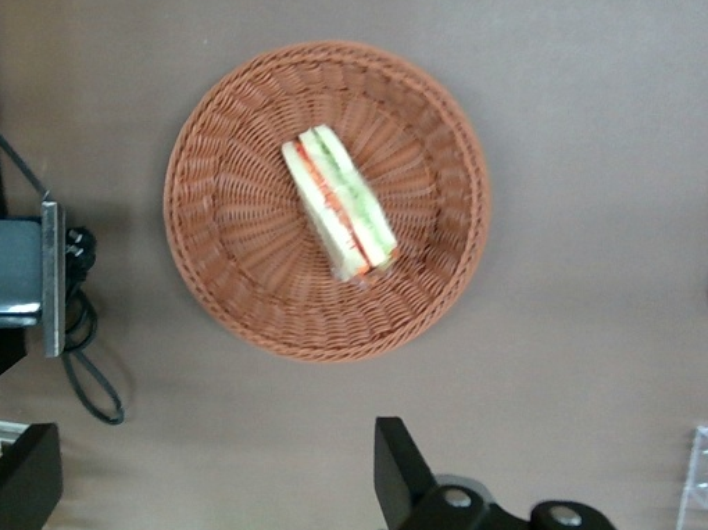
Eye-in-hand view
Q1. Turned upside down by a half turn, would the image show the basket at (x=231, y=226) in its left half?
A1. no

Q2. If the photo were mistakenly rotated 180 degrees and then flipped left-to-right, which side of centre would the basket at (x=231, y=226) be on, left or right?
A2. left

